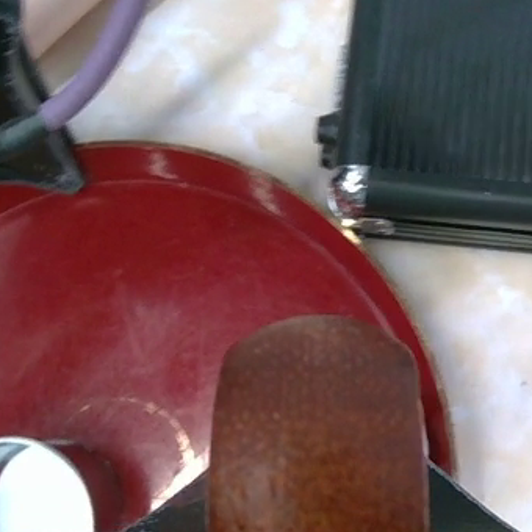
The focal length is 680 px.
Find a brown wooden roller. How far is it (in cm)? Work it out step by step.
Position in the image: (318, 462)
Edges: (210, 494), (426, 494)
Size in the image = 426 − 210 = 216 px
Real size ≈ 2.1 cm
Distance from the camera = focal length × real size / size in the image = 680 × 2.1 / 216 = 6.6 cm
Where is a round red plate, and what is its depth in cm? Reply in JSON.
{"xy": [43, 313], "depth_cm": 32.1}
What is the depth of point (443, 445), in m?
0.280
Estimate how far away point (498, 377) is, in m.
0.312
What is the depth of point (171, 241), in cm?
32.3
